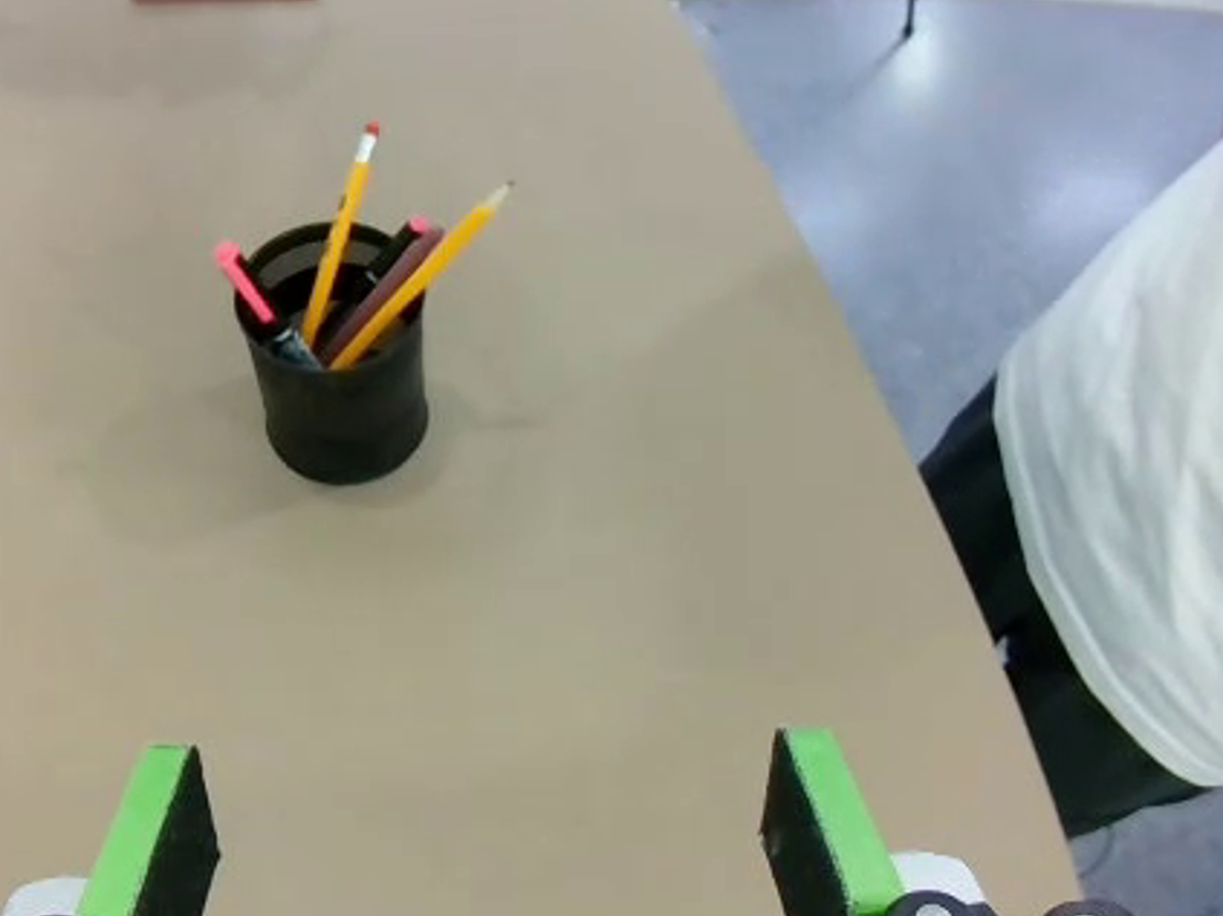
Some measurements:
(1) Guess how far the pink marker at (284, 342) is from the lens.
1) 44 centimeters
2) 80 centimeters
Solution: 1) 44 centimeters
